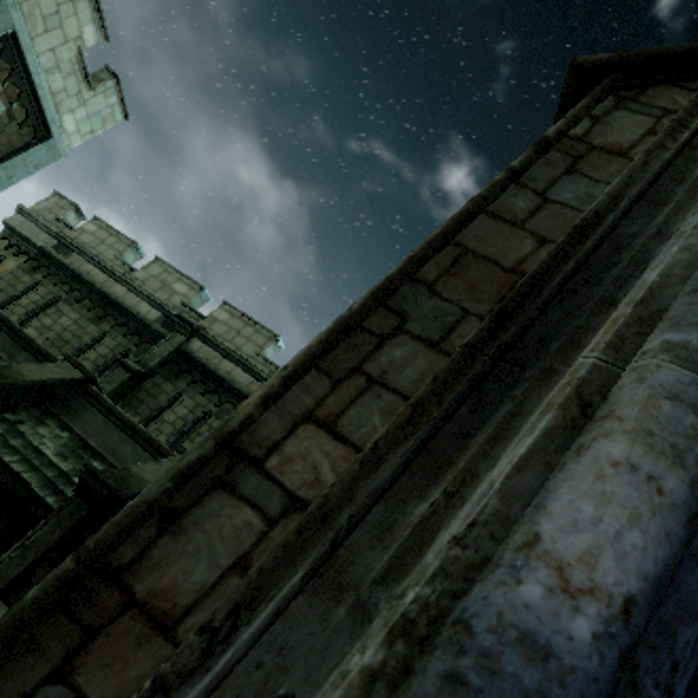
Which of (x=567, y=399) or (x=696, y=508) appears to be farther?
(x=567, y=399)

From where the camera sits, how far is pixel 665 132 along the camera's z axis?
1654 mm

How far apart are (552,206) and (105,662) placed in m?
3.12

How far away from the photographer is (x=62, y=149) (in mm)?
16452

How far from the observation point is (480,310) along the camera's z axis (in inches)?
130

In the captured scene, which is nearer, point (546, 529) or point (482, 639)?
point (482, 639)

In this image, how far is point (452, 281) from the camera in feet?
11.3

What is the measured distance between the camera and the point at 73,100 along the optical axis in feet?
52.8

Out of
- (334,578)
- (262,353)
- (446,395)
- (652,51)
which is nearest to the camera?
(334,578)

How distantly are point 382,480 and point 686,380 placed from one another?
43 cm

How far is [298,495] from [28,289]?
20.1 m

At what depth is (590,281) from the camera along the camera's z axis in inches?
49.9

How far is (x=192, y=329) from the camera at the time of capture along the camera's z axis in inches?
731

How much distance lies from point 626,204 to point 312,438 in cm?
172

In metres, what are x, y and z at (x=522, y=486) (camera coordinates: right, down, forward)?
(0.22, 0.17, 0.86)

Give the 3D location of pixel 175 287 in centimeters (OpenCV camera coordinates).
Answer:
(-518, -181, 2000)

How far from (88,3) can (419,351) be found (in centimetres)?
1560

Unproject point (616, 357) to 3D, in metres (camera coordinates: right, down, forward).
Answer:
(0.39, 0.01, 1.00)

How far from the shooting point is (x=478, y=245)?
11.9ft

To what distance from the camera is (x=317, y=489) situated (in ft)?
8.75

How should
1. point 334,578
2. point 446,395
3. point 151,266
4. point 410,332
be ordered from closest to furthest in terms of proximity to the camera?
1. point 334,578
2. point 446,395
3. point 410,332
4. point 151,266

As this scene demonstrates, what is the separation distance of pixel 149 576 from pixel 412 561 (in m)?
1.86

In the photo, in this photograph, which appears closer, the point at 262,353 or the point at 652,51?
the point at 652,51
